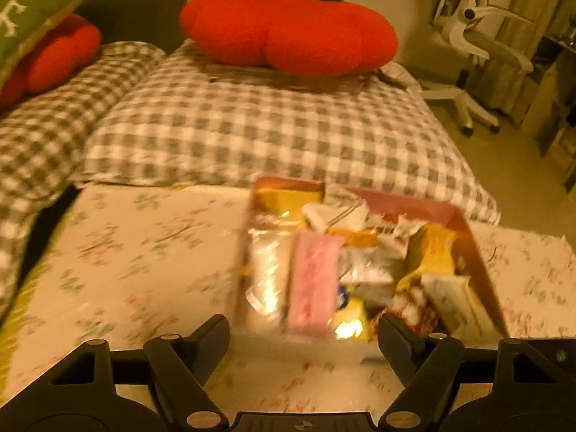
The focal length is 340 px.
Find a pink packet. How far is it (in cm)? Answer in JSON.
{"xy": [315, 280], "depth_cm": 27.0}
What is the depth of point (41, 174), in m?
0.316
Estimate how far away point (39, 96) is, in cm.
39.7
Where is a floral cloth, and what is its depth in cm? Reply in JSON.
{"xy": [140, 264], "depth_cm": 31.2}
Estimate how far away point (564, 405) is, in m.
0.053
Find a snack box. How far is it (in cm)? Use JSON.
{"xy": [277, 344], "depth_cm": 25.4}
